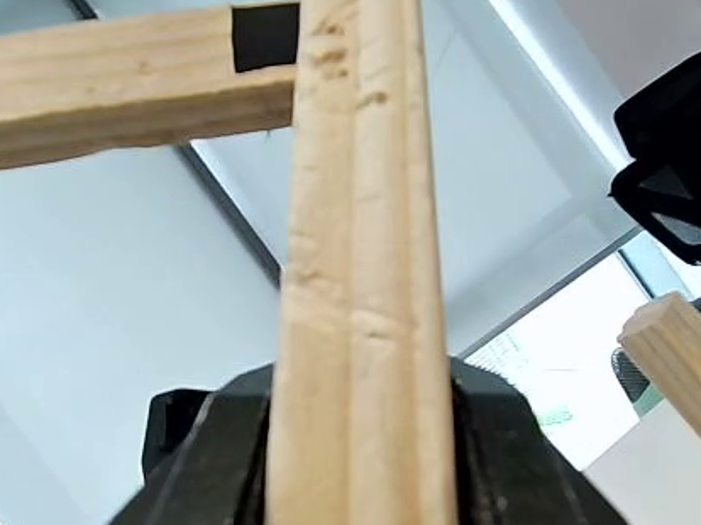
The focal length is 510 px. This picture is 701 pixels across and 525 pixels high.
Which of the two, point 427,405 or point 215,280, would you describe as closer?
point 427,405

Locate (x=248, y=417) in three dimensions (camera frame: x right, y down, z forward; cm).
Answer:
(-1.5, 2.3, 7.4)

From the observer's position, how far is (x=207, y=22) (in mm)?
137

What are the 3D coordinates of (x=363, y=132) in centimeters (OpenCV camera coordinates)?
(0.2, -2.4, 10.0)

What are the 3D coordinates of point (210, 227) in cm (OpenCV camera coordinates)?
(-40.5, -9.6, 153.8)

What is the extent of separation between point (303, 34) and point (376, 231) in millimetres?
52

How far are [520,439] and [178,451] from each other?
4.8 centimetres

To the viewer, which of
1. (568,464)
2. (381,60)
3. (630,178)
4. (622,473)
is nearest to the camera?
(568,464)

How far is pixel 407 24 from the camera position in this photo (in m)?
0.114

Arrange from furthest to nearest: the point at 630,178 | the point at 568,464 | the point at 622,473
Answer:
the point at 630,178
the point at 622,473
the point at 568,464

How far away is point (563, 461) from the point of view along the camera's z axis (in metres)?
0.065

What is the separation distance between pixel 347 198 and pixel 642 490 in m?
0.539

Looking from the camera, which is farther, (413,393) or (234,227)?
(234,227)

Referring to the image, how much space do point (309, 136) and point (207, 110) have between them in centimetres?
3.9

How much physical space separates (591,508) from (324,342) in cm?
4.2

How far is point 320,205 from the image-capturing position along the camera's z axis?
3.58 inches

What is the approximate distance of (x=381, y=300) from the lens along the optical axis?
0.261ft

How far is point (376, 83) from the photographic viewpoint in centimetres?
10.6

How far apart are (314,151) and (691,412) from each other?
0.606 ft

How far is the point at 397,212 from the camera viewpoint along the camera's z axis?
89 mm

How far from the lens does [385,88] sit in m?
0.105

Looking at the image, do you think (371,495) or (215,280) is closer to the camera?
(371,495)

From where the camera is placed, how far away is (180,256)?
150.6 cm
